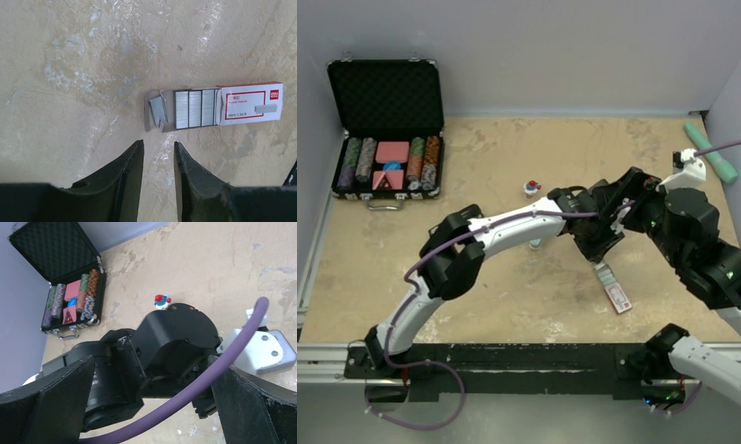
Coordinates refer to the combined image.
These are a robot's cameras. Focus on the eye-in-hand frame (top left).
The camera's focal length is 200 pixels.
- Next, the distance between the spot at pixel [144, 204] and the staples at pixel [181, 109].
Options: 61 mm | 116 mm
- 116 mm
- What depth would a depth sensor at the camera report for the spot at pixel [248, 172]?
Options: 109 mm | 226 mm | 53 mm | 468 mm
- 226 mm
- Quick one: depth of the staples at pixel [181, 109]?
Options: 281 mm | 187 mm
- 187 mm
